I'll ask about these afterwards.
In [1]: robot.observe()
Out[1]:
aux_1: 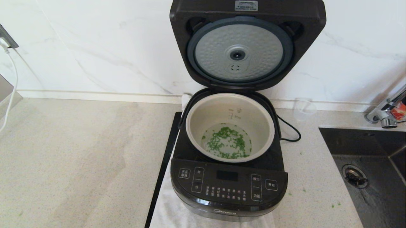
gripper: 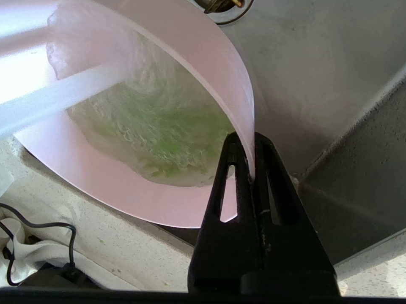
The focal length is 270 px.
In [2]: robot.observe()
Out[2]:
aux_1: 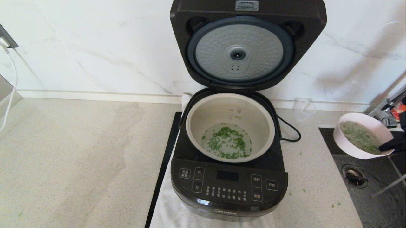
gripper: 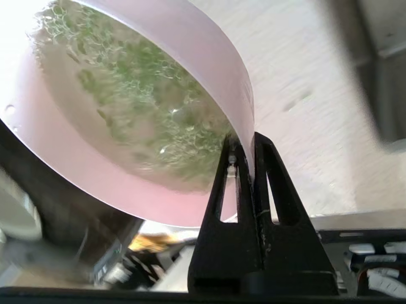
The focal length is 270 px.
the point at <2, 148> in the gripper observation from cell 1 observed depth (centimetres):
38
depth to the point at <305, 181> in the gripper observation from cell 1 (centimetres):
45
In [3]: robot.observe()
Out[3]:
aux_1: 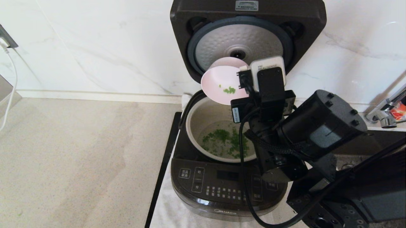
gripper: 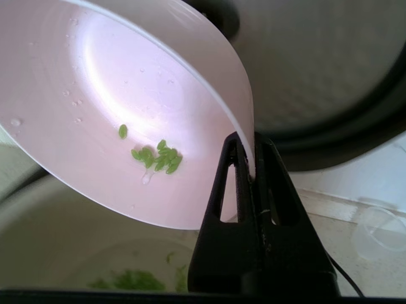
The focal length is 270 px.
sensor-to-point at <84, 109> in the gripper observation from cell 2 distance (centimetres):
18
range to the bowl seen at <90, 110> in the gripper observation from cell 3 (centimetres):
18
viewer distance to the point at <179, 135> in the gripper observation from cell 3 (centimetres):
19
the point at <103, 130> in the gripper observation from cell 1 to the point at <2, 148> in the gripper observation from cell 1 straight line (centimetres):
28
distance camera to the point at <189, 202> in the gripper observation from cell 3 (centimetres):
18
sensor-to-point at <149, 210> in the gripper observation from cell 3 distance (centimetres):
18
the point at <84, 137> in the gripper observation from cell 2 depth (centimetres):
19
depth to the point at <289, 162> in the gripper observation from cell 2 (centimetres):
36
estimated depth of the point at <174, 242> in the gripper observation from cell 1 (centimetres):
37
